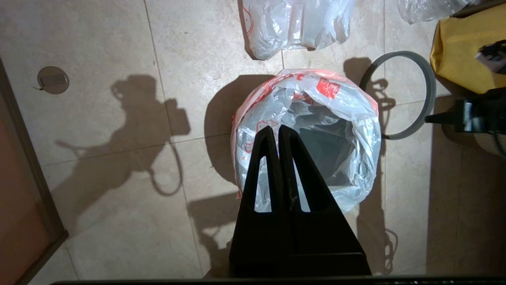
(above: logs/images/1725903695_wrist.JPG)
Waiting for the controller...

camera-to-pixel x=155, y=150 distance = 66 cm.
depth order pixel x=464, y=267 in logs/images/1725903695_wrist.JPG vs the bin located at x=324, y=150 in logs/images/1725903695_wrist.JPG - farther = Pixel x=464, y=267 in logs/images/1725903695_wrist.JPG.
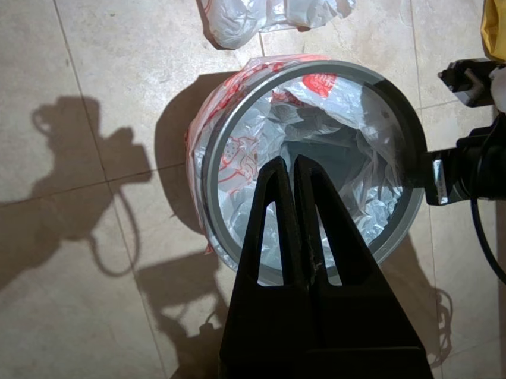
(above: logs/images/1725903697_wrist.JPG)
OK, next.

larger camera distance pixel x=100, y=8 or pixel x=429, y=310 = Pixel x=429, y=310.
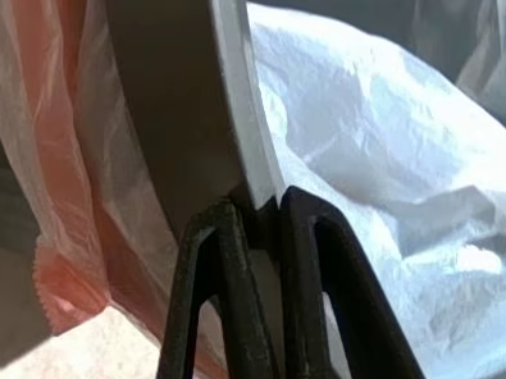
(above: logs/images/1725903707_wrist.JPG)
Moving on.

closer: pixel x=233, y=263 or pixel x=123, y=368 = Pixel x=233, y=263.
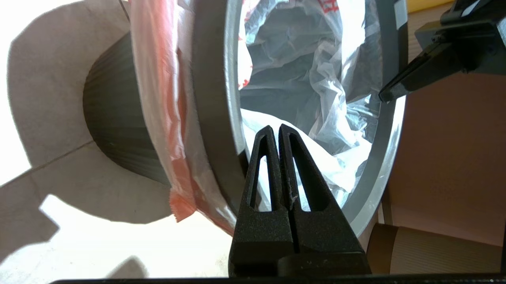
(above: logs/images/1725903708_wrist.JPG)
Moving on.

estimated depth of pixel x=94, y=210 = 33 cm.
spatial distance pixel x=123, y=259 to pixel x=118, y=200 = 8 cm.
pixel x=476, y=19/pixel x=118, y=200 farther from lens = Pixel x=118, y=200.
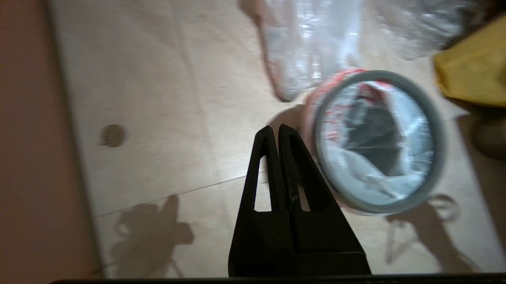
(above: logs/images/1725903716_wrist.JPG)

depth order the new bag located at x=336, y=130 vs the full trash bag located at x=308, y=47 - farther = The full trash bag.
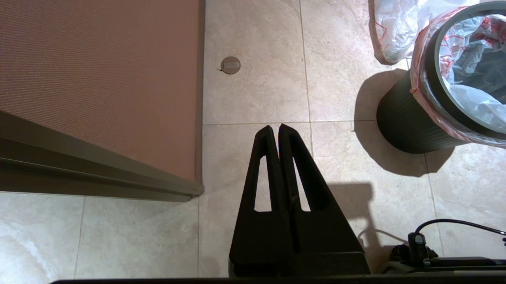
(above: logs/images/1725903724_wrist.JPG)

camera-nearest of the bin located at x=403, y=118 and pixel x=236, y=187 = The bin located at x=403, y=118.
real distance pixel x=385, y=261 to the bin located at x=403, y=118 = 36 cm.
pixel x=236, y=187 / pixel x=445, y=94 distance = 50 cm.
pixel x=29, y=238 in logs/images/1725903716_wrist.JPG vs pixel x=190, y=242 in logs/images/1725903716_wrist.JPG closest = Pixel x=29, y=238 in logs/images/1725903716_wrist.JPG.
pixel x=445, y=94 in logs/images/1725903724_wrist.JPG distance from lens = 44 cm.
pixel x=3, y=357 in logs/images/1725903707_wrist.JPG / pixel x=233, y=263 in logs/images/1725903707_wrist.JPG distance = 35 cm.
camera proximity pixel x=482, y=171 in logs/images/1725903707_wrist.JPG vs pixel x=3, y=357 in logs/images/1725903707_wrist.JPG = Pixel x=482, y=171 in logs/images/1725903707_wrist.JPG.
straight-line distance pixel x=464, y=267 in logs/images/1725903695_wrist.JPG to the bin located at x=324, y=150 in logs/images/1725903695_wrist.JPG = 95 cm.
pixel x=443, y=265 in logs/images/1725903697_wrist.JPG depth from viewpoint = 88 cm.
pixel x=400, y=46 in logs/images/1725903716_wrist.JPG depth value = 79 cm.
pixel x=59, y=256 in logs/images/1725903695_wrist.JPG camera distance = 68 cm.
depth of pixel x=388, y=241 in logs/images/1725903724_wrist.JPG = 64 cm.
